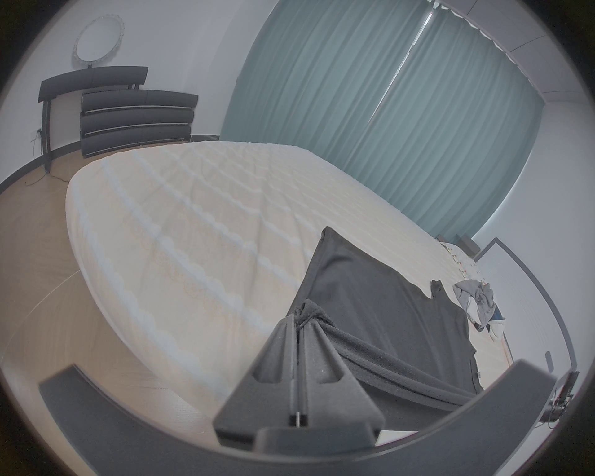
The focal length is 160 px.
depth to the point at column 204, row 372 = 10 centimeters
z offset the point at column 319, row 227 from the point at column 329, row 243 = 5 centimeters
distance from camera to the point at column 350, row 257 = 30 centimeters
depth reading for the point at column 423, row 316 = 26 centimeters
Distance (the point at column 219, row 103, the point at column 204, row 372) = 241 centimeters
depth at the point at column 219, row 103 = 149 centimeters
